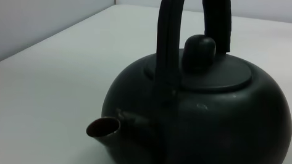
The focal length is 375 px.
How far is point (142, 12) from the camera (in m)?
0.725
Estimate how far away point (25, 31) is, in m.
0.553
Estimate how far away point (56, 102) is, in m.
0.409
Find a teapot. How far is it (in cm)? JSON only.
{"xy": [198, 129], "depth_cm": 22.7}
